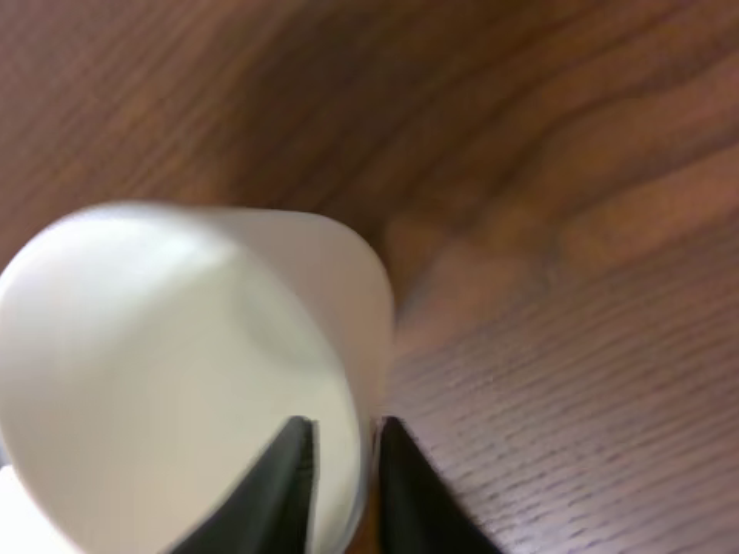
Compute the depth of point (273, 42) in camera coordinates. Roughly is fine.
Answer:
0.16 meters
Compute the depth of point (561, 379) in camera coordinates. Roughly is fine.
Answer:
0.15 meters
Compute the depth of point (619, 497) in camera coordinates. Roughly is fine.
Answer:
0.15 meters
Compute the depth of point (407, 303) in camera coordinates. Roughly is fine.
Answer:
0.16 meters
